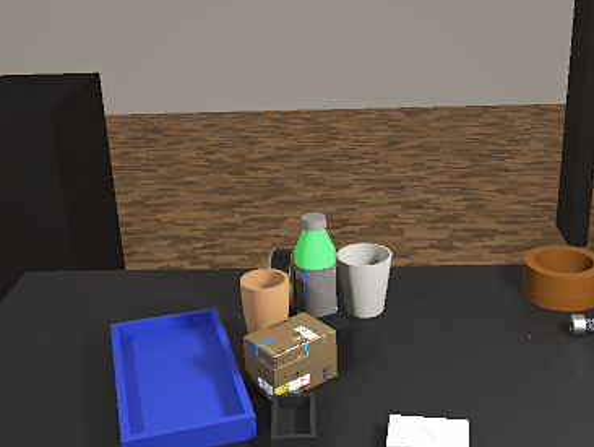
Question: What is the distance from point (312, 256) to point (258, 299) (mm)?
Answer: Around 91mm.

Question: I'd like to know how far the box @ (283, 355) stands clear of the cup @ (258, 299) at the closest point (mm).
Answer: Around 20mm.

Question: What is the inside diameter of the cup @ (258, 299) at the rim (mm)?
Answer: Around 49mm.

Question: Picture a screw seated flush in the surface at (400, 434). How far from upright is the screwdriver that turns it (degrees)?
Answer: Around 1°.

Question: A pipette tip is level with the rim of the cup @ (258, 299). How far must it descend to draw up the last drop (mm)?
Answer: Around 83mm.

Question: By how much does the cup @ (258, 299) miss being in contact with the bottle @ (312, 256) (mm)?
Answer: Around 28mm.

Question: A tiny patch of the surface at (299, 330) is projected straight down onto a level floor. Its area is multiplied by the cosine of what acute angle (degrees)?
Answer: Around 0°.

